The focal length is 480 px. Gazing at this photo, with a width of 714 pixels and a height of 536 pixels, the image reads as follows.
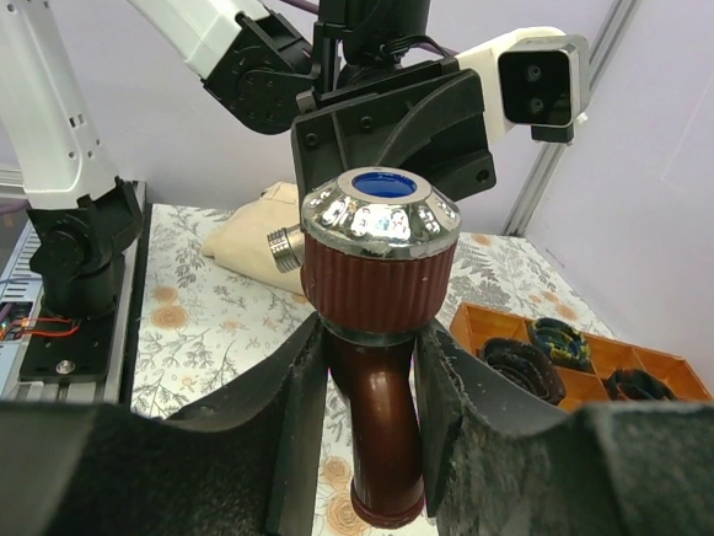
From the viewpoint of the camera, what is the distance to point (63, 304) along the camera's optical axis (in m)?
0.482

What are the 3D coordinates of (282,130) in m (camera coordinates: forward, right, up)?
(0.336, -0.052, 0.095)

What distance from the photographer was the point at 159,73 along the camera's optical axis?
680 millimetres

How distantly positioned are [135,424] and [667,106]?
0.875 meters

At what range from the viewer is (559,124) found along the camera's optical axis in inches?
9.98

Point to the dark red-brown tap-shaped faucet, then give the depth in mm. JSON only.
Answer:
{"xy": [382, 283], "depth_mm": 105}

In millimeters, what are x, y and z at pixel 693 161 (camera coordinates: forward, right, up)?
(672, 488, 154)

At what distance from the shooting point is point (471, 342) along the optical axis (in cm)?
57.5

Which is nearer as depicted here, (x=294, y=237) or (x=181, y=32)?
(x=294, y=237)

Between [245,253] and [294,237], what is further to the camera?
[245,253]

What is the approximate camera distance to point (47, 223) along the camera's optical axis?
0.428 m

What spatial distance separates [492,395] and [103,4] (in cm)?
73.0

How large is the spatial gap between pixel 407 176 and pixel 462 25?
731 millimetres

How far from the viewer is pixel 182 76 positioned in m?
0.690

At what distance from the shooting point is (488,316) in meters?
0.636

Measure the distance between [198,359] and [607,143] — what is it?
2.434ft

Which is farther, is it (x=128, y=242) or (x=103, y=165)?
(x=128, y=242)

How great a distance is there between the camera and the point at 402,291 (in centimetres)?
10.7
